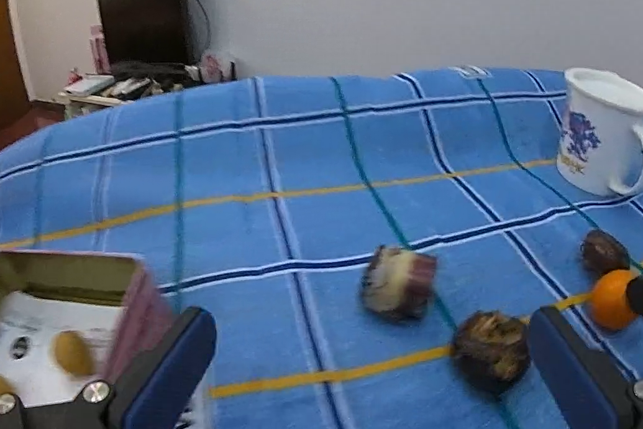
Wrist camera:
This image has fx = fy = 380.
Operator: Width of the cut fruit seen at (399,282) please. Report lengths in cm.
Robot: About 3.8 centimeters, judging by the image.
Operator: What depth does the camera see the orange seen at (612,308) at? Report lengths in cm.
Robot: 18.2 centimeters from the camera.
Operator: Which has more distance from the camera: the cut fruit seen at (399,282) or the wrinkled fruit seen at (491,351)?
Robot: the cut fruit
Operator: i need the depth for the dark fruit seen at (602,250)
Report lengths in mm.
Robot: Close to 215 millimeters.
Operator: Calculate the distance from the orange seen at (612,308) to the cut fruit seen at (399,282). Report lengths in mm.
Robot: Roughly 128 millimeters in a straight line.
